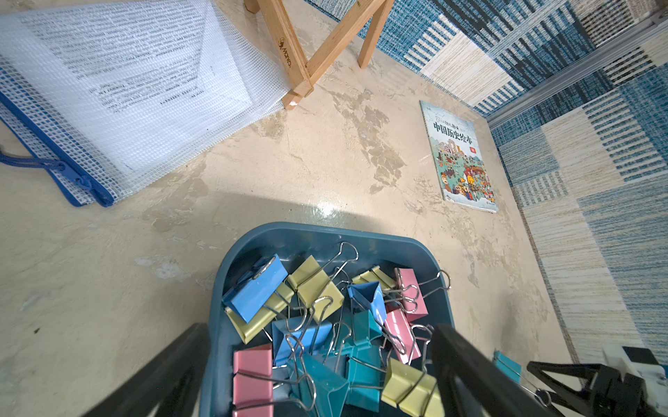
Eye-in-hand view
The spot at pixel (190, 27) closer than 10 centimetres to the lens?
nope
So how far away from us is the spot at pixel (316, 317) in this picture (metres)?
about 0.205 metres
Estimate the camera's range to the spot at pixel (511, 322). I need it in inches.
about 16.9 inches
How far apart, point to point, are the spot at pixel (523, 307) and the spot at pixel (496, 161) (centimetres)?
about 37.9 centimetres
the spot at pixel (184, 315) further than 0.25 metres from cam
nope
